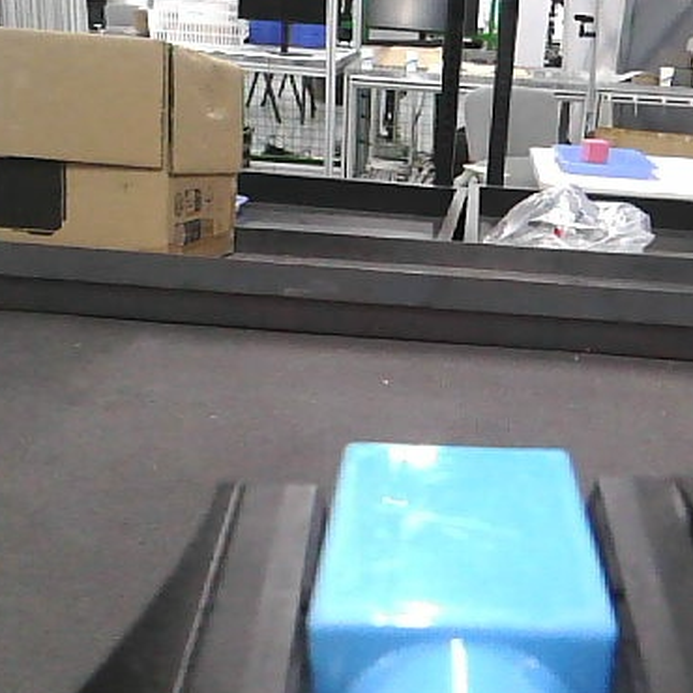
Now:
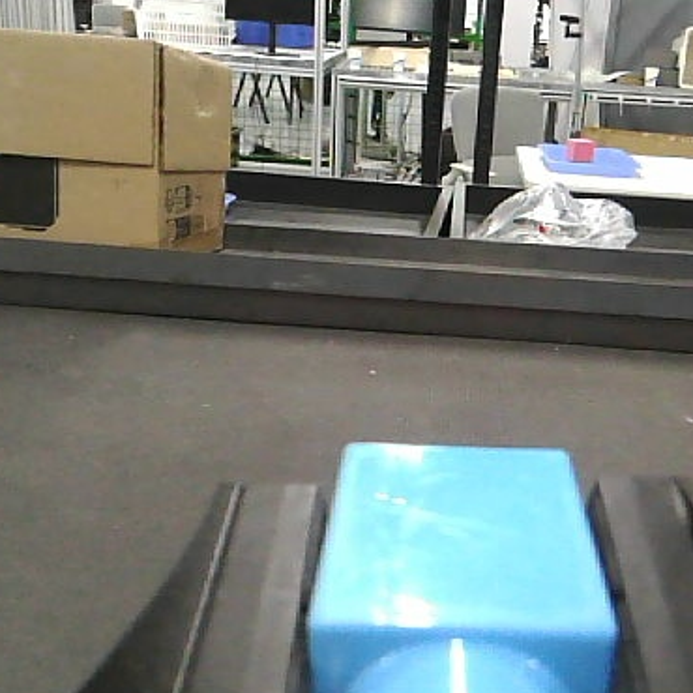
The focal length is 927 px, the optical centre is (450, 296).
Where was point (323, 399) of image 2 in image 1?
[334, 410]
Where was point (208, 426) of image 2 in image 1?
[217, 438]
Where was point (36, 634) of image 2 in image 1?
[34, 662]
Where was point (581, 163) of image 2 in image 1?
[596, 164]
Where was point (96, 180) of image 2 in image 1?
[104, 183]
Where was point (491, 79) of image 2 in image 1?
[506, 79]
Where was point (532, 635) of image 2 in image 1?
moved
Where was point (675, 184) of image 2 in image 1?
[692, 186]
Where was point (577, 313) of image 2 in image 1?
[596, 321]
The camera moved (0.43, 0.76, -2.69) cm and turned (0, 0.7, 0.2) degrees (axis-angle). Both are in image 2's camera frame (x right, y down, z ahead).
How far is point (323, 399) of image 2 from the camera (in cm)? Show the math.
Match in image 1: (334, 410)
Lens distortion: small
Corrected for the turn = (334, 410) rotated by (0, -0.7, -0.2) degrees = (323, 411)
Shift in y = 411 - 399 = 12 px
Pixels from centre = 411 - 296 = 115 px
Depth = (focal length * move down - pixels from centre * move ahead) / shift = (927 * 0.76 - 115 * (-2.69)) / 12 = (704.52 - (-309.35)) / 12 = 1013.87 / 12 = 84.5 cm
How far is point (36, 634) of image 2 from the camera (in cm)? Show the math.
Match in image 1: (34, 662)
Lens distortion: small
Corrected for the turn = (34, 662) rotated by (0, -0.7, -0.2) degrees = (22, 666)
Shift in y = 666 - 634 = 32 px
Pixels from centre = 666 - 296 = 370 px
Depth = (focal length * move down - pixels from centre * move ahead) / shift = (927 * 0.76 - 370 * (-2.69)) / 32 = (704.52 - (-995.3)) / 32 = 1699.82 / 32 = 53.1 cm
